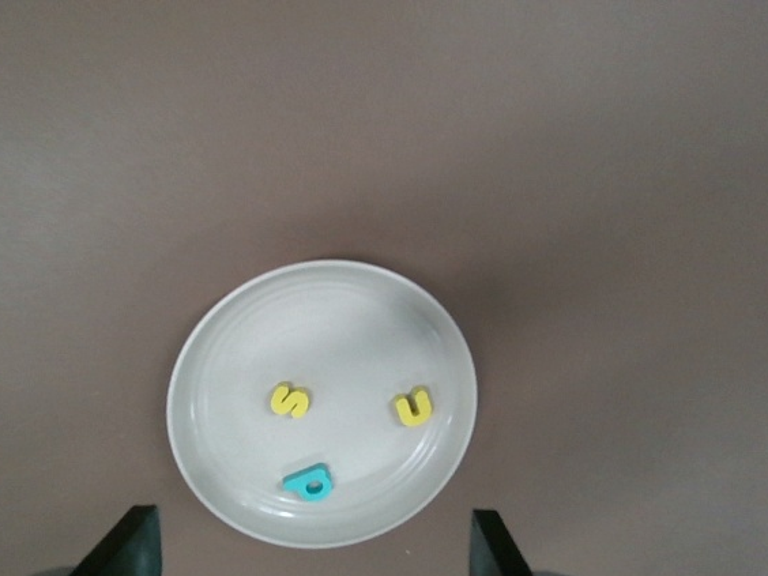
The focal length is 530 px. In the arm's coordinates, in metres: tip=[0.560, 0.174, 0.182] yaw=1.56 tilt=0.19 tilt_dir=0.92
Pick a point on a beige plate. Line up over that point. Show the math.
Beige plate: pixel (323, 403)
Where the gripper would land: (291, 356)
Offset right in the picture ~ 0.020 m
Offset up in the picture ~ -0.035 m
Picture right, in the arm's axes = (cos(yaw), sin(yaw)) = (cos(1.56), sin(1.56)) = (0.011, 1.000)
Picture up, in the arm's axes = (-sin(yaw), cos(yaw)) = (-1.000, 0.011)
Move = offset right * picture right + offset up * picture up = 0.020 * (0.011, 1.000) + (-0.035) * (-1.000, 0.011) = (0.035, 0.020) m
Target = tip + move = (0.560, 0.174) + (0.035, 0.020) = (0.595, 0.194) m
Length of the move = sqrt(0.035**2 + 0.020**2) = 0.040 m
Lined up to begin with (within 0.02 m)? 0.040 >= 0.02, so no
